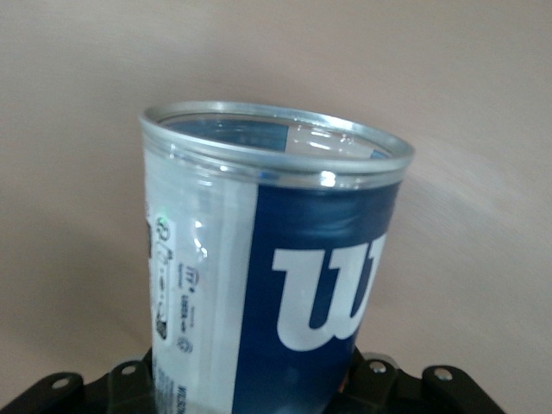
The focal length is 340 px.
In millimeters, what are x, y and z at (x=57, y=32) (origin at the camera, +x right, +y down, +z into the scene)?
(-141, -112, 211)

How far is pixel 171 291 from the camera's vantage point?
0.312 ft

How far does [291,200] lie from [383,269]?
13.3 centimetres

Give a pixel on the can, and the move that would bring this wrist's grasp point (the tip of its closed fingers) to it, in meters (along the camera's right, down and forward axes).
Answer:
(277,284), offset (0.011, -0.039, -0.074)

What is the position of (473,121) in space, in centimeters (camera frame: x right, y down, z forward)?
(10.4, -4.6, 17.5)

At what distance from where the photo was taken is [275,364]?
0.307ft

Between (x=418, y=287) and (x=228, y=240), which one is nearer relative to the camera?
(x=228, y=240)

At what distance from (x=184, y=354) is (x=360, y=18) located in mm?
180

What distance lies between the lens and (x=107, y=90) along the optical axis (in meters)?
0.211

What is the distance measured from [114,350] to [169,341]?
187mm

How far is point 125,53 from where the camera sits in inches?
8.07

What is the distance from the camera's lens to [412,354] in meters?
0.194

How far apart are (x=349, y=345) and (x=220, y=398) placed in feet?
0.143

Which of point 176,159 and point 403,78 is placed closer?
point 176,159

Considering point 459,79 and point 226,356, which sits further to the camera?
point 459,79

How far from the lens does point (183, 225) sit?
9.0cm

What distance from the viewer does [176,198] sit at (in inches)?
3.51

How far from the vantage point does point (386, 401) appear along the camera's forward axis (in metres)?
0.101
